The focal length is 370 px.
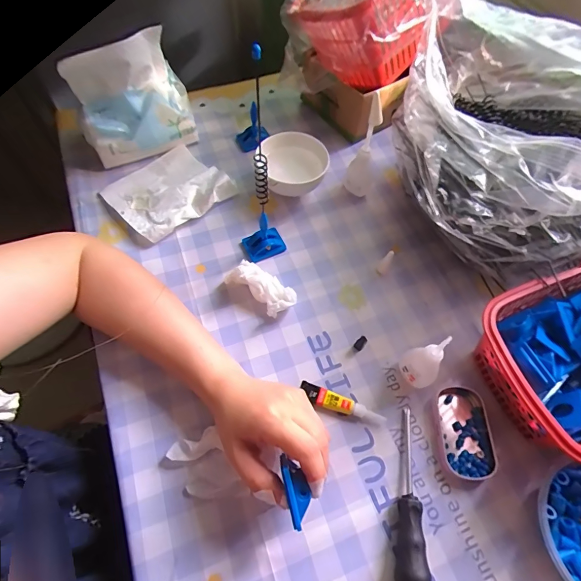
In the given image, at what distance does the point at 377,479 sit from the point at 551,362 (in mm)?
184

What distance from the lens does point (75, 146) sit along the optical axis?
49.8cm

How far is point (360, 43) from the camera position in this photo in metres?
0.436

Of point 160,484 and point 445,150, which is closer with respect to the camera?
point 160,484

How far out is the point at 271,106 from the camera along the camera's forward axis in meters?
0.575

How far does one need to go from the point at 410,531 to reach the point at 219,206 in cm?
38.9

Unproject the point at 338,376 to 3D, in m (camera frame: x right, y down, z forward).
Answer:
(0.048, 0.086, 0.372)

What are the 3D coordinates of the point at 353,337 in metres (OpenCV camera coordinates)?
(0.066, 0.050, 0.393)

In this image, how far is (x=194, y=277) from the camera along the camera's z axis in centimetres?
41.8

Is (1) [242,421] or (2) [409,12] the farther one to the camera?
(2) [409,12]

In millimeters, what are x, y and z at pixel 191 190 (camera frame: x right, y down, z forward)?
(-123, -124, 461)

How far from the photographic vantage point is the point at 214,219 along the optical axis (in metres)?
0.460

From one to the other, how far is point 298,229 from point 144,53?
0.297m

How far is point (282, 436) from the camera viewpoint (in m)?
0.263

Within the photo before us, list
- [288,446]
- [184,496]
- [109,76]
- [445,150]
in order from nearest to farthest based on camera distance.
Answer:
[288,446]
[184,496]
[445,150]
[109,76]

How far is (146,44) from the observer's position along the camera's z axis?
451 millimetres

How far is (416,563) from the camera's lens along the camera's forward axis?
0.281 meters

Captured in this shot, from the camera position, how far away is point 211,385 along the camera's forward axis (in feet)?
1.055

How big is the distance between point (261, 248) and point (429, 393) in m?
0.236

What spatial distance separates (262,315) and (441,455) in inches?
8.53

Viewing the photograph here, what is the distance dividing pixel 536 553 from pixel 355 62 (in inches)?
21.02

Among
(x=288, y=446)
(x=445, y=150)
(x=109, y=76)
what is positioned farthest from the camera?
(x=109, y=76)

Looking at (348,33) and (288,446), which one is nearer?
(288,446)
